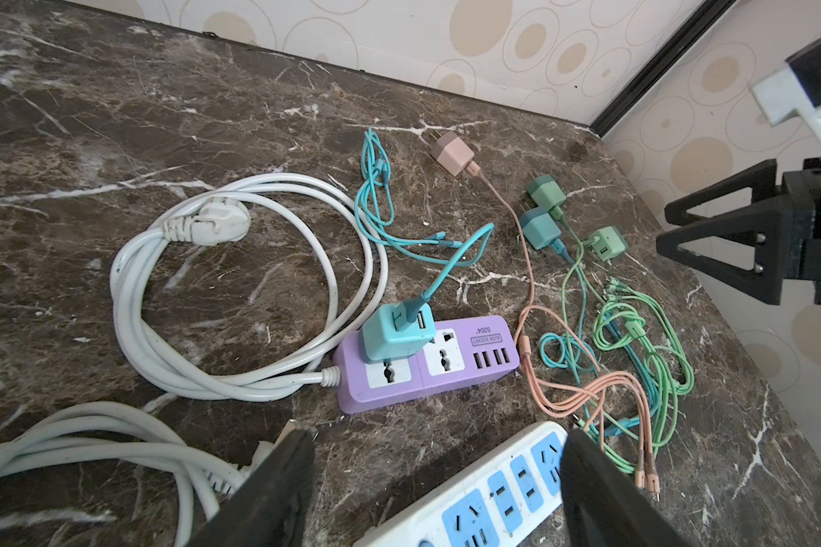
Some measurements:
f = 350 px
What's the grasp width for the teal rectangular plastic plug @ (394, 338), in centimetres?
5.1
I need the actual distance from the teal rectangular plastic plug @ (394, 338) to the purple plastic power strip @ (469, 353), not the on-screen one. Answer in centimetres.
9.7
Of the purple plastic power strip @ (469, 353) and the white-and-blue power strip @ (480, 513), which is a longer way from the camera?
purple plastic power strip
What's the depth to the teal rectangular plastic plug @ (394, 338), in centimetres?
22.3
